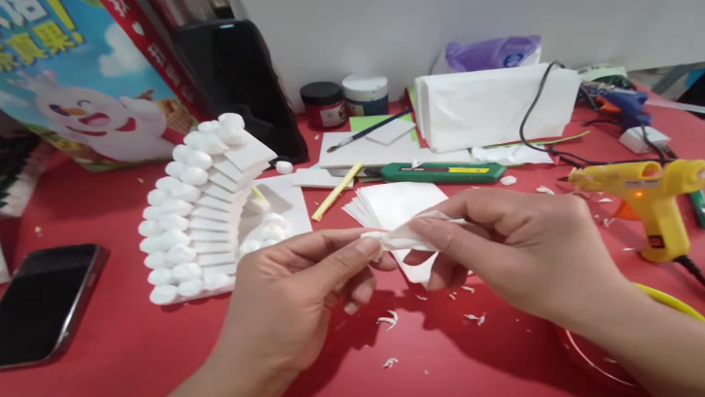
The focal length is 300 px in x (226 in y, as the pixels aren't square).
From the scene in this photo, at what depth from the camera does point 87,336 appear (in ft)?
0.810

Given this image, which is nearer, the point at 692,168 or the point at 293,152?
the point at 692,168

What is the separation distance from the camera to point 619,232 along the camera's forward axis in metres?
0.265

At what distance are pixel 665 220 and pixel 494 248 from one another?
0.647 ft

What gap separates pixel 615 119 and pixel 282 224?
0.455 meters

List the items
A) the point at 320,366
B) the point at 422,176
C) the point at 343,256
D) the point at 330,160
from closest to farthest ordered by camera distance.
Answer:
the point at 343,256
the point at 320,366
the point at 422,176
the point at 330,160

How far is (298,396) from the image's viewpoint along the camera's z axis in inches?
7.03

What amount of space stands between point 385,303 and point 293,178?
227 millimetres

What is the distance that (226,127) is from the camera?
1.002 ft

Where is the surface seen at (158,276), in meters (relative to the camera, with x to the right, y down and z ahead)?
(-0.165, 0.088, 0.259)

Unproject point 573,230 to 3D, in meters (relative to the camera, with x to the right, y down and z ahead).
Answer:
(0.099, 0.018, 0.126)

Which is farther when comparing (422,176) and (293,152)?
(293,152)

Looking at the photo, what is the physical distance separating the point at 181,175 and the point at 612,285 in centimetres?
32.8

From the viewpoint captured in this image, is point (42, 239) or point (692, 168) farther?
point (42, 239)

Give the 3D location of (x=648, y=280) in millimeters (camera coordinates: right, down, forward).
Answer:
(253, 88, 221)

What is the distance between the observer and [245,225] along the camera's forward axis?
324 mm

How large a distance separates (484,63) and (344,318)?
436 mm

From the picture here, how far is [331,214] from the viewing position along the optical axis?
0.336 metres

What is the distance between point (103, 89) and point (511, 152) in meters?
0.429

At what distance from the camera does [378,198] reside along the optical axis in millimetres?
322

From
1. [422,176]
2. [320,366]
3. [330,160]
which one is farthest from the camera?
[330,160]

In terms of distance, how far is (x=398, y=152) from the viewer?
0.393 m

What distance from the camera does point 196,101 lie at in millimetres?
414
